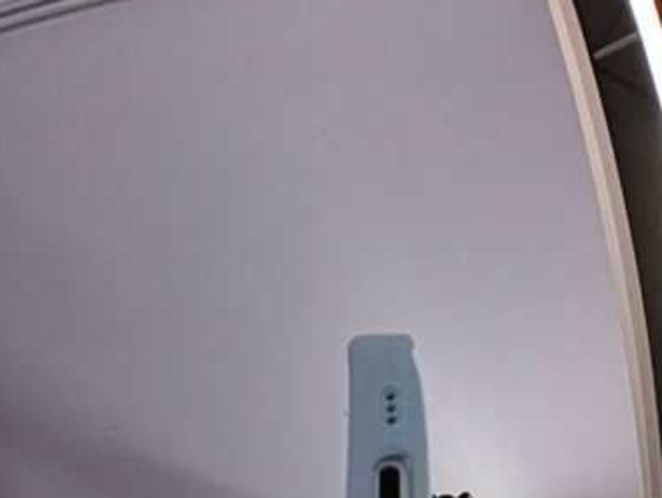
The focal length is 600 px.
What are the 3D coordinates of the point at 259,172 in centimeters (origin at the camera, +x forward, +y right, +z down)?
(72.7, -8.8, -9.5)

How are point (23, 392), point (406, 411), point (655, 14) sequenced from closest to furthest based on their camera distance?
point (406, 411) → point (23, 392) → point (655, 14)

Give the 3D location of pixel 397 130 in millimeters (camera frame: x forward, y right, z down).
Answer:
(766, 86, -156)

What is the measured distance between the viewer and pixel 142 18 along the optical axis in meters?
0.70

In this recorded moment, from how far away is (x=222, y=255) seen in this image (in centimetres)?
71.4

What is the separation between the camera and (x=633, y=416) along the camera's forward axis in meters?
0.83

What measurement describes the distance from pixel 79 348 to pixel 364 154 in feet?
1.41

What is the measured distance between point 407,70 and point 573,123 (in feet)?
0.88

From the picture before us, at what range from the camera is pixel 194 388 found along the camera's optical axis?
70.1 centimetres

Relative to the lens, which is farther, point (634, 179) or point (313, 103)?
point (634, 179)

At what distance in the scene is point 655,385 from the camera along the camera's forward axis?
2.60m

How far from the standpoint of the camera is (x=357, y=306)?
74.7cm

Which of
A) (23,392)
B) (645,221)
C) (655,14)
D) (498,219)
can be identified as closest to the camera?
(23,392)

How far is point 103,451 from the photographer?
2.209ft

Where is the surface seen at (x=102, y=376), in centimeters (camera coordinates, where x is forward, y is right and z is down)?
(67.8, -28.0, 15.1)

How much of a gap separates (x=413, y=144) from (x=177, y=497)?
54.7cm

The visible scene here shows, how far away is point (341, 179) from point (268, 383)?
10.65 inches

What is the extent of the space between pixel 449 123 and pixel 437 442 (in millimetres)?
432

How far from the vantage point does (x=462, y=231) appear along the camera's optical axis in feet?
2.56

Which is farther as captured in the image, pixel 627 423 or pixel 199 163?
pixel 627 423

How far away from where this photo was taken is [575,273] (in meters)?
0.82

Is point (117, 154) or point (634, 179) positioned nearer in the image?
point (117, 154)

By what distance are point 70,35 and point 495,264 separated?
2.095ft
